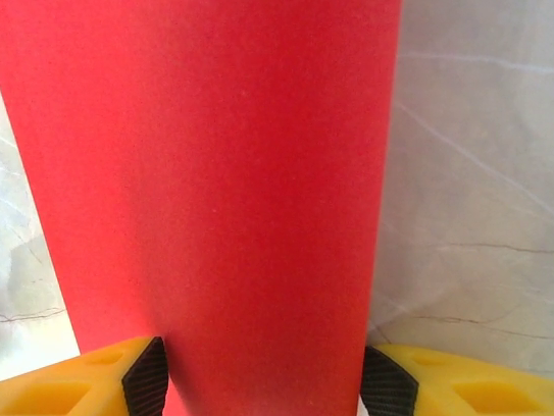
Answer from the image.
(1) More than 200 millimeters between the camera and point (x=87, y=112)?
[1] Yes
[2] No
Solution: [2] No
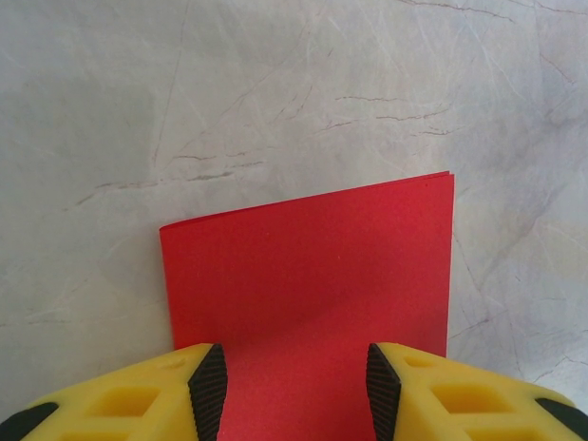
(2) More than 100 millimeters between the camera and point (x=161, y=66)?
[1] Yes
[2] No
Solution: [2] No
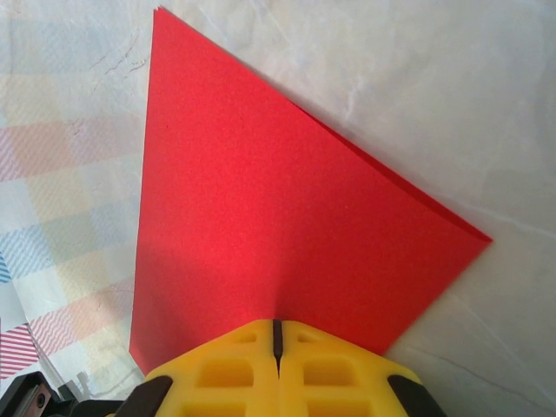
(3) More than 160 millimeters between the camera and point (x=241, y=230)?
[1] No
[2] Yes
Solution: [1] No
